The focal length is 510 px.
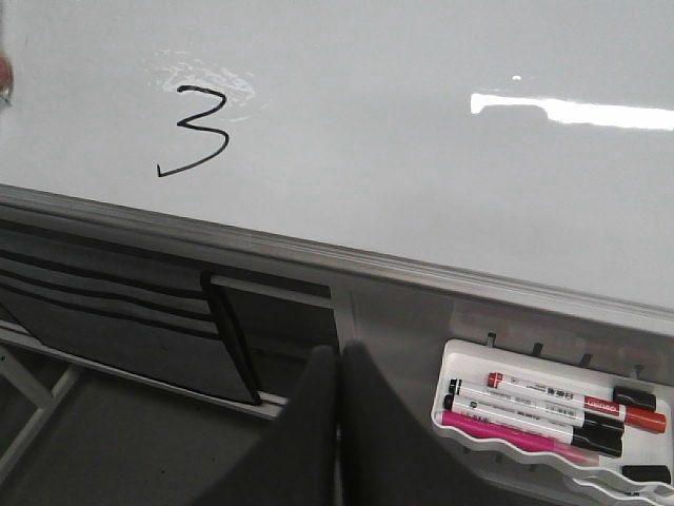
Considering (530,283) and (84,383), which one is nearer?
(530,283)

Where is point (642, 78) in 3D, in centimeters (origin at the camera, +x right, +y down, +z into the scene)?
(17.3, -9.4, 29.8)

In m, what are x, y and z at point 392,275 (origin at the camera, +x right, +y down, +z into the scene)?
(0.037, 0.024, 0.374)

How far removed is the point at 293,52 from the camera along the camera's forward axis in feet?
1.19

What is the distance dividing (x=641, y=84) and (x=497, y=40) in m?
0.09

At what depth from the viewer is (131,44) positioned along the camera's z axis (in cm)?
40.2

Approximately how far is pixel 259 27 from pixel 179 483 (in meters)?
1.03

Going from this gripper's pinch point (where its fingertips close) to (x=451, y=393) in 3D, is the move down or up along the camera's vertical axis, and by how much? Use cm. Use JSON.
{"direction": "down", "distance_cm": 10.2}

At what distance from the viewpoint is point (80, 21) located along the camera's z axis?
41.1 cm

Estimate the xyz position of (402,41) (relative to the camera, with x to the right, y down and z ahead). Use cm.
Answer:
(4.0, -13.0, 33.6)

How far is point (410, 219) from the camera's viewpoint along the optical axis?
0.36 metres

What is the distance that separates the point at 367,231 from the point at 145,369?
0.53 meters

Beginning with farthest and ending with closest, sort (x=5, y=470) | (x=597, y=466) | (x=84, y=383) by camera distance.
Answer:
(x=84, y=383) > (x=5, y=470) > (x=597, y=466)

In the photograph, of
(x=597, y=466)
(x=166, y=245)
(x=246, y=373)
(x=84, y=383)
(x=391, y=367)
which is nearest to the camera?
(x=597, y=466)

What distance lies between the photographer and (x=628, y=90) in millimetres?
302

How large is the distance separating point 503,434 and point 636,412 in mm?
111

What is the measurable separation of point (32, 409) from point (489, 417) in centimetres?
114.4

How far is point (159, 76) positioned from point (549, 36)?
27.9cm

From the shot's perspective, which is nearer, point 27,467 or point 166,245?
point 166,245

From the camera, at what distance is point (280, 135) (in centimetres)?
38.0

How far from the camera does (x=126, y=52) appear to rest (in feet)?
1.33

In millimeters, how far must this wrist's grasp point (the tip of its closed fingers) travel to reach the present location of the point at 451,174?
254

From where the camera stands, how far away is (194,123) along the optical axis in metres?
0.40

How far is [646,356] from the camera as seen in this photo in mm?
415

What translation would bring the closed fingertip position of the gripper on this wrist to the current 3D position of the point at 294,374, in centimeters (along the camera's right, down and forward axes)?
(-6.0, 13.6, 53.7)

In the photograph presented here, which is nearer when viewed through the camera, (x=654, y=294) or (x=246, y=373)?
(x=654, y=294)

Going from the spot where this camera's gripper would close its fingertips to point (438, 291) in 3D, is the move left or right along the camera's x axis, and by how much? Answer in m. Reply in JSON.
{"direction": "right", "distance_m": 0.068}
